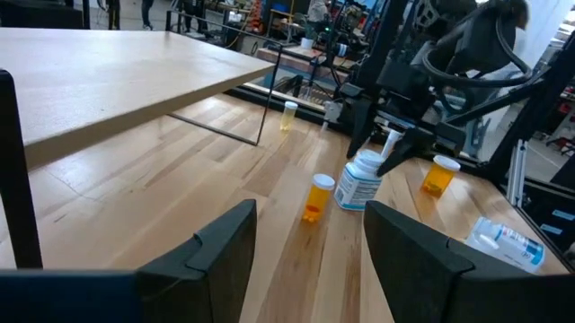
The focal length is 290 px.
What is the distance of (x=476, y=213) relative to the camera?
1.701 ft

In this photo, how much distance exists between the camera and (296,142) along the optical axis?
0.595 meters

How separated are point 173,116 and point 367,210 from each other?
51.8 centimetres

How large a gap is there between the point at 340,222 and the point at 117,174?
0.289 metres

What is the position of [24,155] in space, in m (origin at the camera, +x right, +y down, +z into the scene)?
(-0.109, -0.003, 0.119)

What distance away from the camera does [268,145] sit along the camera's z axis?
0.546m

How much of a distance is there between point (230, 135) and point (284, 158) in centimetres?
11.1

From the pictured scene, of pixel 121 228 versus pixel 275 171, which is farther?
pixel 275 171

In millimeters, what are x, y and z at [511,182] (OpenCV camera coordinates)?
(477, 40, 618)

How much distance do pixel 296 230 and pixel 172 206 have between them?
0.148 meters

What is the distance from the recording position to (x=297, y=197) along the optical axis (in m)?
0.417

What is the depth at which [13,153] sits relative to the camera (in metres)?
0.115

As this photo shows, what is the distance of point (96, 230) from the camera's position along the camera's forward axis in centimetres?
27.7

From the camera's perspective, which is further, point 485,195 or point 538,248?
point 485,195

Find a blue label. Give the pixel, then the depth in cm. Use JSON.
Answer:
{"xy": [360, 185], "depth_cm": 39.2}

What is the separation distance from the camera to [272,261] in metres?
0.300

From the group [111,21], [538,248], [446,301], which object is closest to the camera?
[446,301]

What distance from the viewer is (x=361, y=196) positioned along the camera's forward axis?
15.91 inches
